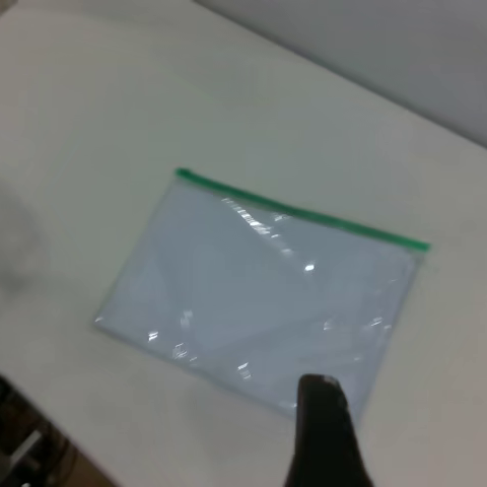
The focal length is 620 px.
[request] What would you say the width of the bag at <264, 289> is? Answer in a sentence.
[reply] The bag at <264, 289> is roughly 31 centimetres across.
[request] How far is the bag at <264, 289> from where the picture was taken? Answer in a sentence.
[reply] The distance from the camera to the bag at <264, 289> is 70 centimetres.
